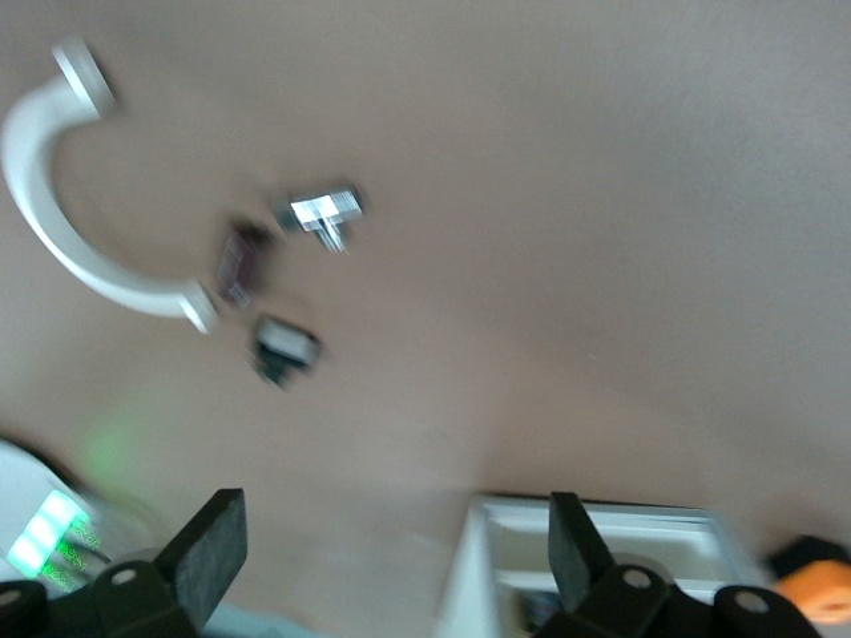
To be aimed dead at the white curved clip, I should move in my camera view up.
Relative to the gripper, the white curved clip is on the left.
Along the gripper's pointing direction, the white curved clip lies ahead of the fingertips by 17.6 cm.
